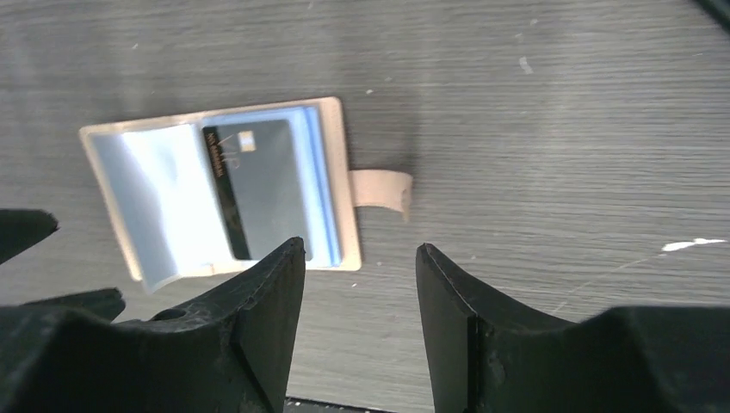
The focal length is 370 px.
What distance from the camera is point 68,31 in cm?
21.5

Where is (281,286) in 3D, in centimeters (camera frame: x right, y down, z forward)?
(-2.4, 2.2, 10.6)

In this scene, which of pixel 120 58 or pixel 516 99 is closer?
pixel 516 99

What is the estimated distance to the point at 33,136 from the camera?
0.245 m

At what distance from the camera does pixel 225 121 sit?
0.209 m

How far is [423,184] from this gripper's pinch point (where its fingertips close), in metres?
0.076

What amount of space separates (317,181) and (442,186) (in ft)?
0.231

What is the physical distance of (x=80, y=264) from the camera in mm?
279

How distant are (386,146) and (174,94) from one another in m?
0.129

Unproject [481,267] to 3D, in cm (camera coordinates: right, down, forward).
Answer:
(6.8, 3.5, 22.1)

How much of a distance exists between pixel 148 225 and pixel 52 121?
0.092m

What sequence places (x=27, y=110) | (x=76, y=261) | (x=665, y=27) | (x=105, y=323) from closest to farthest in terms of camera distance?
1. (x=105, y=323)
2. (x=665, y=27)
3. (x=27, y=110)
4. (x=76, y=261)

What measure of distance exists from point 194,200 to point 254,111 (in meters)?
0.070

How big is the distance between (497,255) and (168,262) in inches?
8.31

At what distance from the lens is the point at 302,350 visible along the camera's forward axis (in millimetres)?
269

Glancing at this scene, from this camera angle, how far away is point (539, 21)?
0.172 m

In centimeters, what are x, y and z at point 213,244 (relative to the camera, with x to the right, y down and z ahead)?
(-10.0, 2.4, 24.1)

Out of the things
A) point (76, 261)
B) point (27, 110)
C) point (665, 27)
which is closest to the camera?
point (665, 27)

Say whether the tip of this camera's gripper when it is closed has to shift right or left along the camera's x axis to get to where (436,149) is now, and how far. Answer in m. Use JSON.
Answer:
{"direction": "right", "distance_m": 0.040}

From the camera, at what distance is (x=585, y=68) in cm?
17.5

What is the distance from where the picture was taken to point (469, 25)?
0.177 m

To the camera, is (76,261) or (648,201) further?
(76,261)

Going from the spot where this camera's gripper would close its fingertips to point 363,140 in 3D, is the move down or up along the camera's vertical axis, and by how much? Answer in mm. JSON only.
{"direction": "up", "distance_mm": 54}

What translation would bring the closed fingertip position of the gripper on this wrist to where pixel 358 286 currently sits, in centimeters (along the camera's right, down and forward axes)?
(-0.3, 3.4, 9.1)

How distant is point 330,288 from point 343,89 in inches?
4.96

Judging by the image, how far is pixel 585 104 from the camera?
0.592 ft

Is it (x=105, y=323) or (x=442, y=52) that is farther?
(x=442, y=52)
